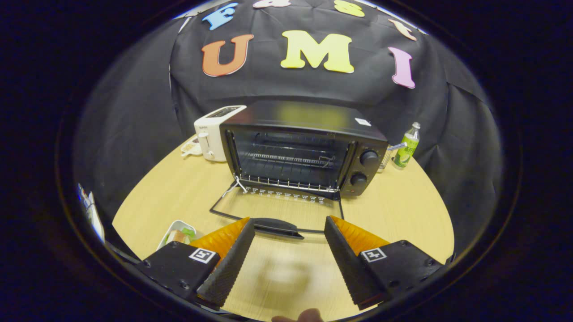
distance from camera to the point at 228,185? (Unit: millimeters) 371 mm
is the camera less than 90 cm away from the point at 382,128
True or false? true
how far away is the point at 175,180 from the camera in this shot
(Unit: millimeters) 363 mm
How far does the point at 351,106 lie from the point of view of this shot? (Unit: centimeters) 60.7 cm
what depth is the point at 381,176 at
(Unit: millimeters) 407 mm
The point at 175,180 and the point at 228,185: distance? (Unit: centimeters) 21.1 cm
